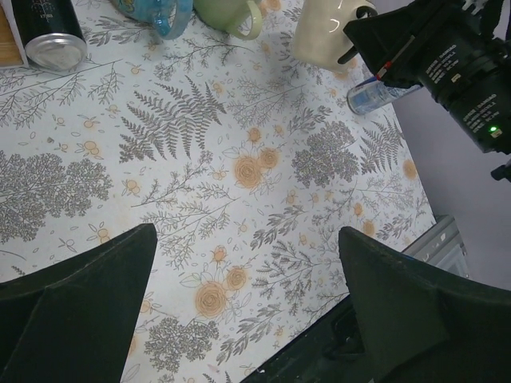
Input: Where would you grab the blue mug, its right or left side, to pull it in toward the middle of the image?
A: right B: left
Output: A
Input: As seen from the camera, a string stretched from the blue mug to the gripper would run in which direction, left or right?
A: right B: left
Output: A
